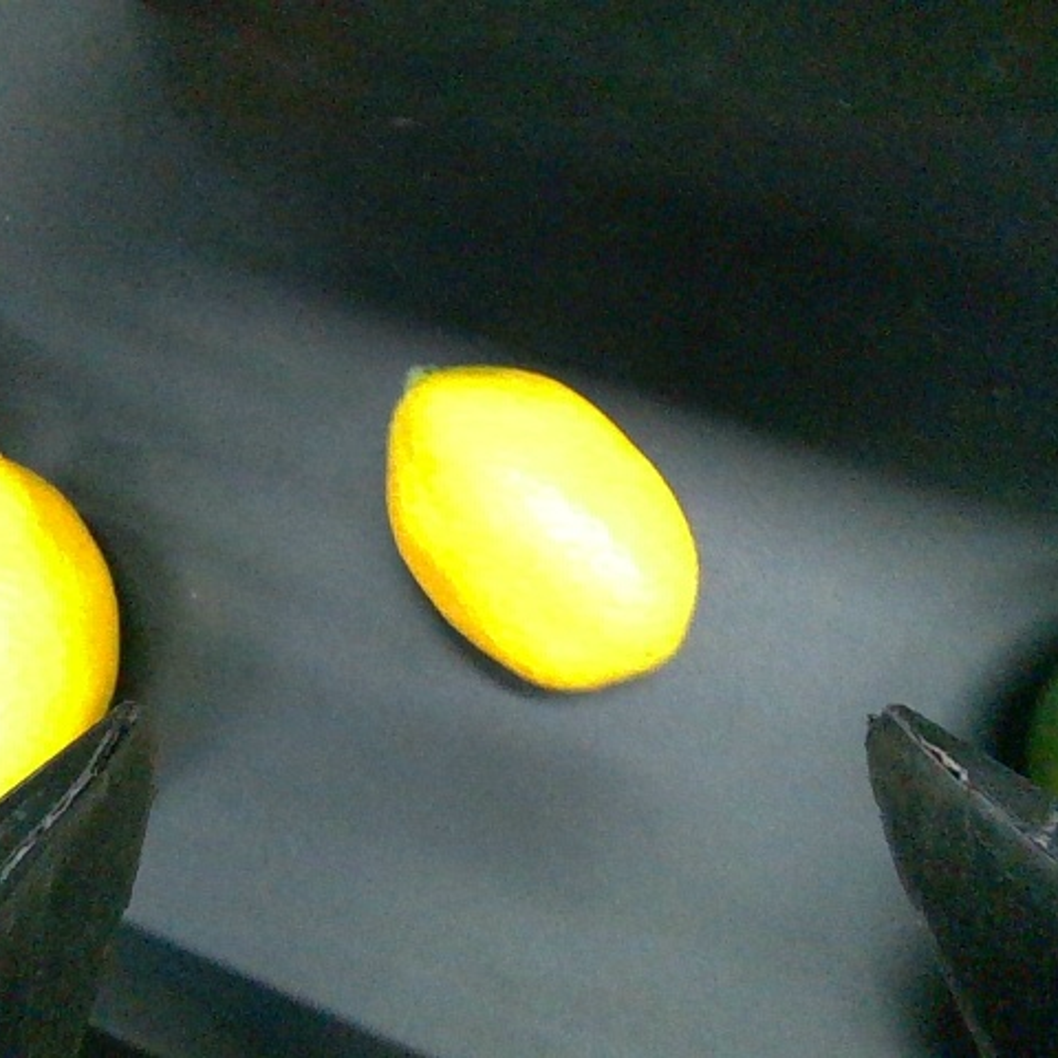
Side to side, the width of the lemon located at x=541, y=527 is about 2.4 in.
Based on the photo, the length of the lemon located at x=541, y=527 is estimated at 3.3 in.
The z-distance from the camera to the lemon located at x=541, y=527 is 7.4 in.
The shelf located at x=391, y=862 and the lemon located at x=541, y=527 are 4.1 in apart.
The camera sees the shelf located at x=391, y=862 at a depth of 9.1 in.
